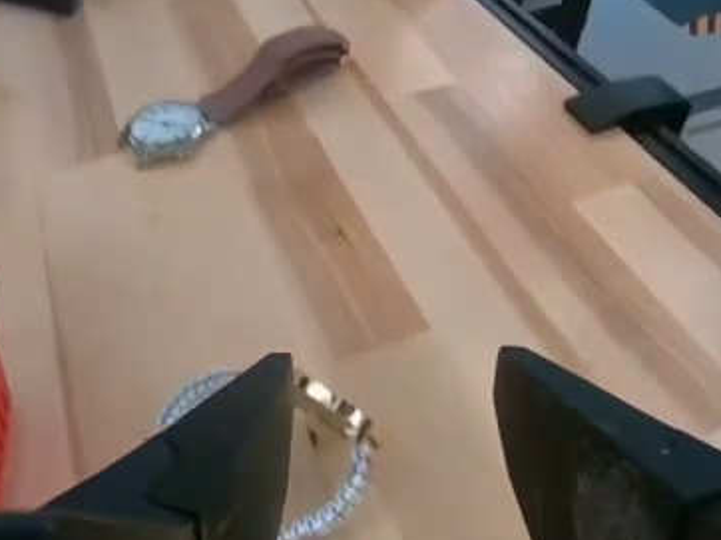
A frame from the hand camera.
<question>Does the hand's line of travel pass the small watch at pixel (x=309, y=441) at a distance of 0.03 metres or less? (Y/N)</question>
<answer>N.</answer>
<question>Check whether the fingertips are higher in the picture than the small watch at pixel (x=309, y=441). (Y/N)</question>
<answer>Y.</answer>
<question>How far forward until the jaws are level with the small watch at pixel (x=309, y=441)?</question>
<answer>8.5 centimetres.</answer>
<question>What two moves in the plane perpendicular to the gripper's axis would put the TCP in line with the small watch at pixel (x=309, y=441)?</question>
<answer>Left by 2.1 centimetres; down by 7.3 centimetres.</answer>
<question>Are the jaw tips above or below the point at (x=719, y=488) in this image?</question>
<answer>Above.</answer>
